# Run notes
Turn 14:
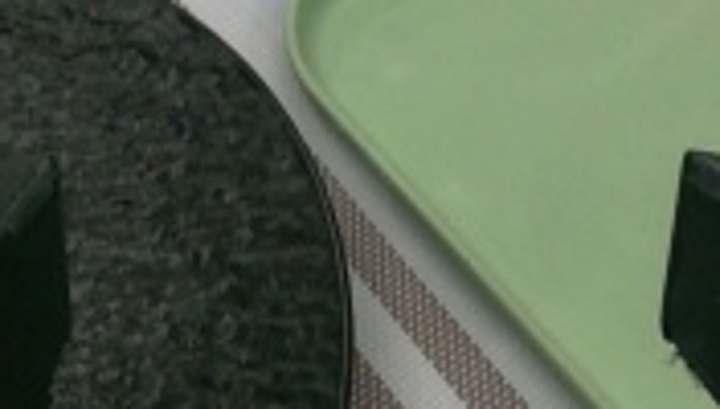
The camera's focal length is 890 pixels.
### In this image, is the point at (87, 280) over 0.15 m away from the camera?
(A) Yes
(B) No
(A) Yes

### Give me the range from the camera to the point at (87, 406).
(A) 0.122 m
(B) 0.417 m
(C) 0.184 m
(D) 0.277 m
(C) 0.184 m

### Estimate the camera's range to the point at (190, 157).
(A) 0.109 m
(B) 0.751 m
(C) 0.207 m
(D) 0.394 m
(C) 0.207 m

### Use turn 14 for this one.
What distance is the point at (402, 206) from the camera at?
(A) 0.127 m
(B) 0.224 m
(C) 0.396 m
(B) 0.224 m

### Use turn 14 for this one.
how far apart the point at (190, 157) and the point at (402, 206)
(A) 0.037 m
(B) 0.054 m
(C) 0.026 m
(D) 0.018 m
(B) 0.054 m

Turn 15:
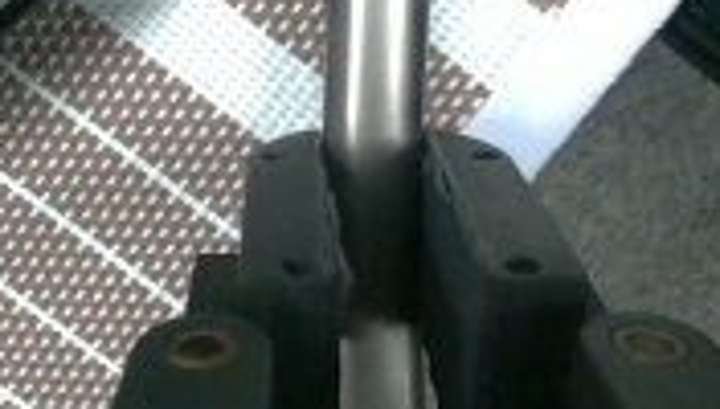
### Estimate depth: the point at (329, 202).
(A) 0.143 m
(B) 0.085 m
(B) 0.085 m

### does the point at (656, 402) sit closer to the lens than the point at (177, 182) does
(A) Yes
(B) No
(A) Yes

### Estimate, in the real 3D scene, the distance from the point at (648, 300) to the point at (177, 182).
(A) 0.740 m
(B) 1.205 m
(A) 0.740 m

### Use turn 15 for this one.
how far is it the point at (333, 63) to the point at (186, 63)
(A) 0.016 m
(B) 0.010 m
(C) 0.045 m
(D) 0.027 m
(D) 0.027 m

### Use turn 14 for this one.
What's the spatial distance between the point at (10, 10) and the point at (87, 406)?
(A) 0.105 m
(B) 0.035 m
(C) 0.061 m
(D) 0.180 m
(A) 0.105 m

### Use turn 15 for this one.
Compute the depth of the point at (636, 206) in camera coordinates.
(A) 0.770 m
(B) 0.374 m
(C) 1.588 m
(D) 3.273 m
(A) 0.770 m

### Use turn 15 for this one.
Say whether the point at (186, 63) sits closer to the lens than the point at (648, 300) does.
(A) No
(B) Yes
(B) Yes

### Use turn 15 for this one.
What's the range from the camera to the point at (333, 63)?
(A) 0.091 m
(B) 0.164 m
(A) 0.091 m

